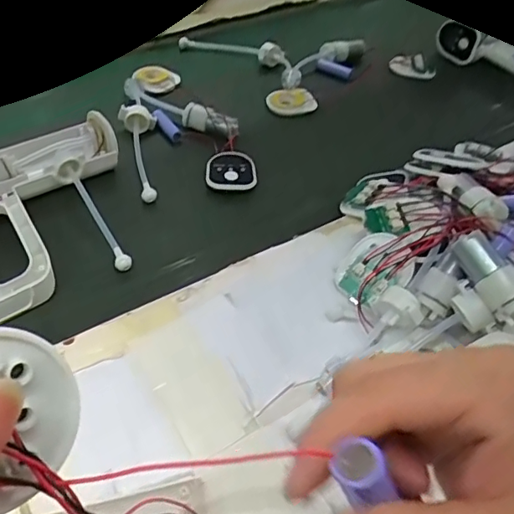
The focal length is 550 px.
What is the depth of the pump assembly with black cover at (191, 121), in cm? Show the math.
Endpoints: (133, 76), (235, 191)
Actual size ~ 17.0 cm
Size in pixels = sqrt((235 - 133)**2 + (191 - 76)**2) = 154 px
Depth = focal length * actual size / size in pixels = 550 * 17.0 / 154 = 60.7 cm
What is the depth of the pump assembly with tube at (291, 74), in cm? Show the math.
Endpoints: (178, 47), (366, 51)
Actual size ~ 24.4 cm
Size in pixels = sqrt((366 - 178)**2 + (51 - 47)**2) = 188 px
Depth = focal length * actual size / size in pixels = 550 * 24.4 / 188 = 71.4 cm
